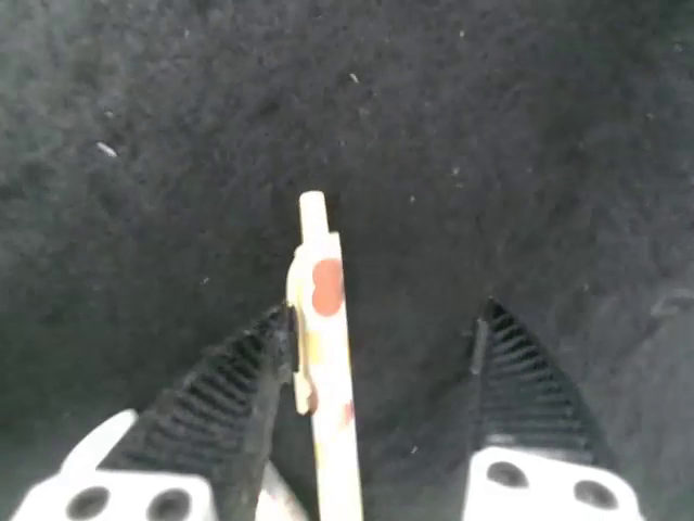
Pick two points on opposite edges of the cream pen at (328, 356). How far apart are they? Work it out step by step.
Real span ≈ 1.3 cm
Endpoints: (299, 359), (349, 354)
Apparent span = sqrt((349 - 299)^2 + (359 - 354)^2) = 50 px
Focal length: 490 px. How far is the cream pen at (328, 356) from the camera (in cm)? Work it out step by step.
Distance = focal length * real span / apparent span = 490 * 1.3 / 50 = 12.7 cm
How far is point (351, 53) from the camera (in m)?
0.113
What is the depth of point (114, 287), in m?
0.127
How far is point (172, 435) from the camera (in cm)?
8.9
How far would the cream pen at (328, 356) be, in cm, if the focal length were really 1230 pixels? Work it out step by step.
Distance = focal length * real span / apparent span = 1230 * 1.3 / 50 = 32.0 cm
